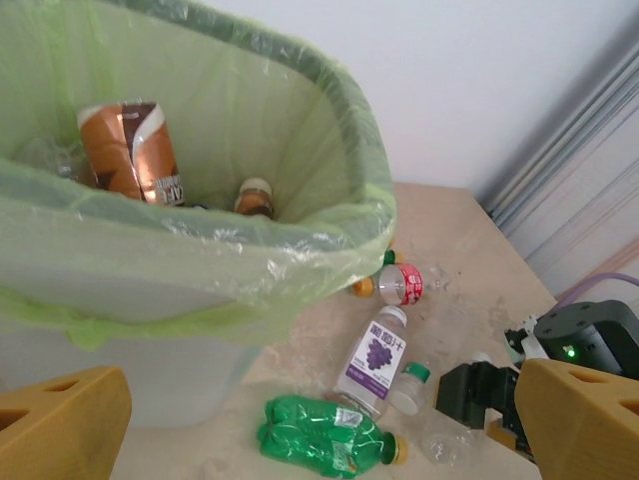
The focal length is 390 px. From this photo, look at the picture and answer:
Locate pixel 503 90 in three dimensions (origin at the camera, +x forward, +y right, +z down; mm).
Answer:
(764, 373, -290)

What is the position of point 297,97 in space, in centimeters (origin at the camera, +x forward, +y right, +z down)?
(34.0, -1.6, -12.2)

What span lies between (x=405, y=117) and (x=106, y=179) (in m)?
0.597

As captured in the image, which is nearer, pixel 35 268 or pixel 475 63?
pixel 35 268

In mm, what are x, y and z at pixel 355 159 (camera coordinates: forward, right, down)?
(237, 25, -47)

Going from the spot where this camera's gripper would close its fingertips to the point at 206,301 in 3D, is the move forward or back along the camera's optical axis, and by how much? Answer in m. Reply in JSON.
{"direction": "forward", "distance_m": 0.068}

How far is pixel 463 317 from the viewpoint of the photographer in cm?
63.6

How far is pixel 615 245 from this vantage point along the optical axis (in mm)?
744

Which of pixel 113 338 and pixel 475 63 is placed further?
pixel 475 63

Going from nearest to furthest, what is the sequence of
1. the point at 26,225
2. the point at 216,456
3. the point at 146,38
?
the point at 26,225
the point at 146,38
the point at 216,456

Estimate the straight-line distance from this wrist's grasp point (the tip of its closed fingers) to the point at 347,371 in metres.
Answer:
0.367

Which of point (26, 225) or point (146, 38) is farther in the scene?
point (146, 38)

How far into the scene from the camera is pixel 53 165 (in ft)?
0.921

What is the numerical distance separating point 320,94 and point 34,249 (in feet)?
0.797

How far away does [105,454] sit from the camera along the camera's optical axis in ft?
0.281

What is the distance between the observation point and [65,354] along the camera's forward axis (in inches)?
9.39

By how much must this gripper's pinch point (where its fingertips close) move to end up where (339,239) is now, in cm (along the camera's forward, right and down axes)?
(7.8, 1.0, -3.3)

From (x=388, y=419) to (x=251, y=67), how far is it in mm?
411

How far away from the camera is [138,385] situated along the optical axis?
0.894 feet

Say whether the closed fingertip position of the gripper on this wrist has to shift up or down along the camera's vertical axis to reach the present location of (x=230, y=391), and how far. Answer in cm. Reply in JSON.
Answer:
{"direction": "down", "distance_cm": 10.6}

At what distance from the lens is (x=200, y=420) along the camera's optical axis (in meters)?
0.365

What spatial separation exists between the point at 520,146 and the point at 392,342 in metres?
0.663

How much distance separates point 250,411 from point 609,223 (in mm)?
762

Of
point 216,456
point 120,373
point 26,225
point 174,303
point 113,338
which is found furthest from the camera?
point 216,456

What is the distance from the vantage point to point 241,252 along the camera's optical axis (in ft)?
0.498

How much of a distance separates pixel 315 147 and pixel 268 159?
0.088 meters

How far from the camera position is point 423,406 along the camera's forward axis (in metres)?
0.489
